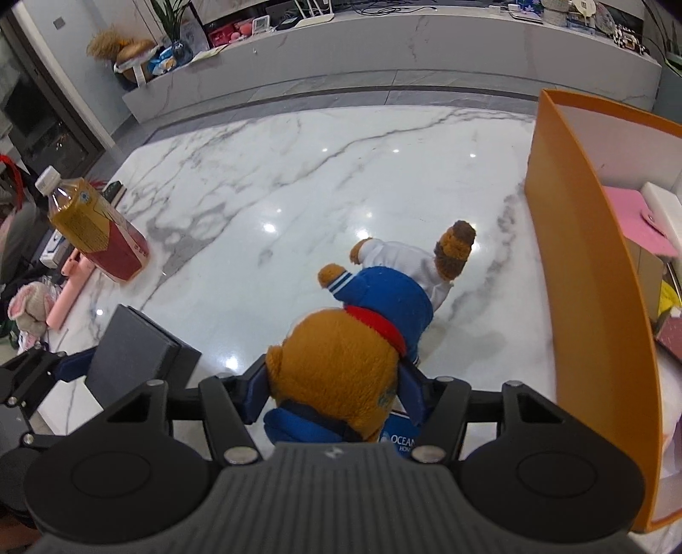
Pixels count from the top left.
<question>What is the distance between the camera and point (76, 285)? Measure in m. Number only.</question>
<answer>0.371</answer>
<question>For this image, determine the depth of point (330, 69). Measure in m. Number only.</question>
<answer>1.347</answer>
<question>Point (105, 266) or point (216, 41), which one's closer?</question>
<answer>point (105, 266)</answer>
<question>Depth to point (108, 119), please. Measure in m. Number only.</question>
<answer>1.794</answer>
<question>What is the Euclidean distance between point (443, 317) and point (216, 41)? Measure in m. Number only.</question>
<answer>2.094</answer>
<question>What distance separates point (443, 317) from the camera? Measure in m. Number only.</question>
<answer>0.233</answer>
<question>dist point (330, 69) to point (105, 266)? Measure in m. Number only.</question>
<answer>1.513</answer>
<question>Taking 0.3 meters as the threshold, is point (538, 138) beyond it from the camera?</question>
<answer>no</answer>
